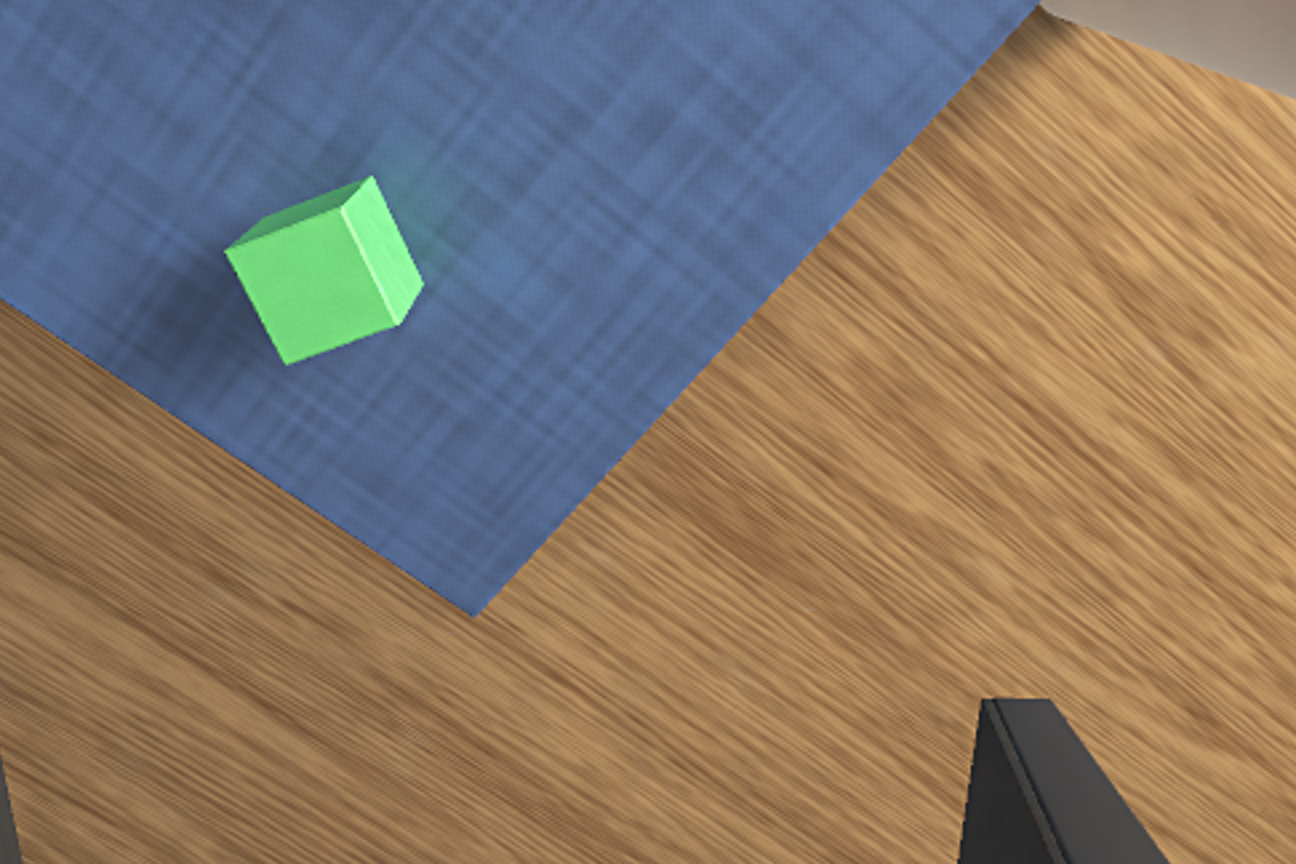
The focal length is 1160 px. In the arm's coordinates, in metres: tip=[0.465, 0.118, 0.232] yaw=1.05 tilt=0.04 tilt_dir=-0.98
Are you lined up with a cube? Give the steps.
Cube: pixel (326, 270)
Where the gripper would land: (616, 109)
Offset right in the picture ≈ -0.076 m
Offset up in the picture ≈ -0.038 m
Picture right, in the arm's axes = (cos(yaw), sin(yaw)) = (cos(1.05), sin(1.05)) = (0.498, 0.867)
Picture up, in the arm's axes = (-sin(yaw), cos(yaw)) = (-0.867, 0.498)
Move = offset right · picture right + offset up · picture up = -0.076 · (0.498, 0.867) + (-0.038) · (-0.867, 0.498) = (-0.005, -0.085) m
Target = tip + move = (0.465, 0.118) + (-0.005, -0.085) = (0.460, 0.033) m
Distance to move = √((-0.005)² + (-0.085)²) = 0.085 m
Lined up (within 0.02 m)? 0.085 ≥ 0.02, so no
